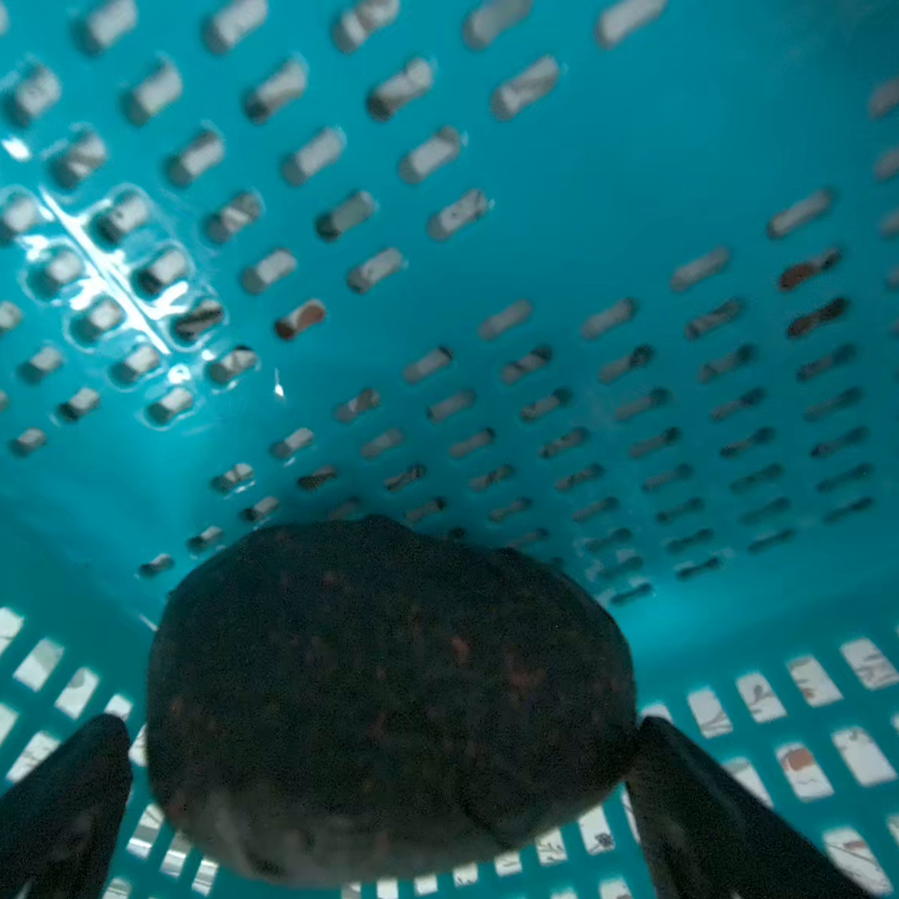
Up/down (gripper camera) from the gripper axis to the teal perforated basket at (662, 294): up
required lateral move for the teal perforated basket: right
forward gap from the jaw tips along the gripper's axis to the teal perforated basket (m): 0.032
